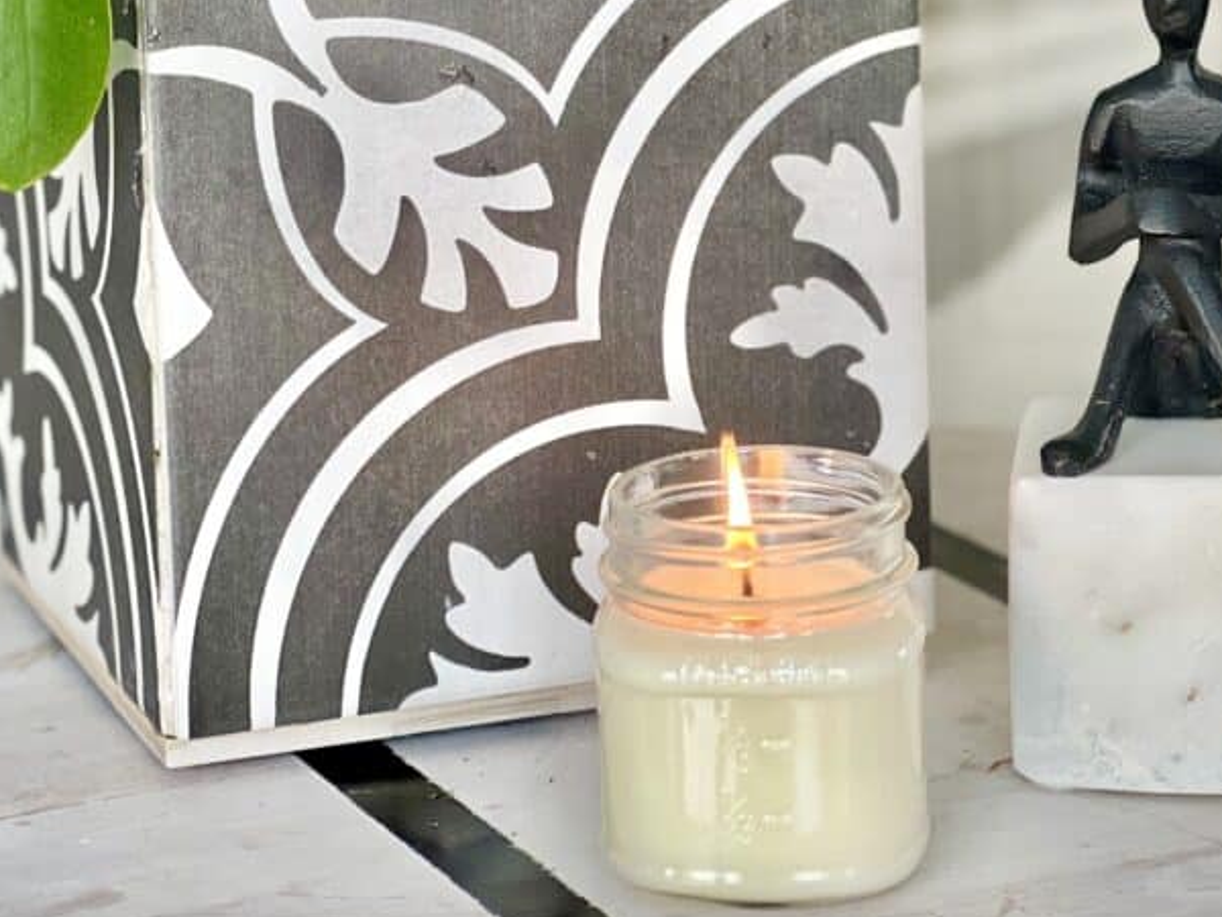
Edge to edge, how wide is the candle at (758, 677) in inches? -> Roughly 2.7 inches
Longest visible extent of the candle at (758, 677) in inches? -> Roughly 3.9 inches
